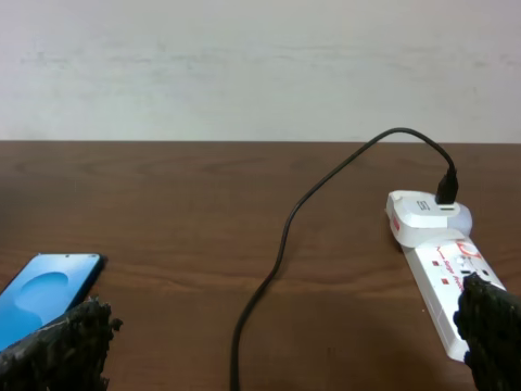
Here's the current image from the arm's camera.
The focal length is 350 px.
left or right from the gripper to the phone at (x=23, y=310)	left
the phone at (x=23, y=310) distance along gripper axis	16.0cm
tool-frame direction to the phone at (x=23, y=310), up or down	down
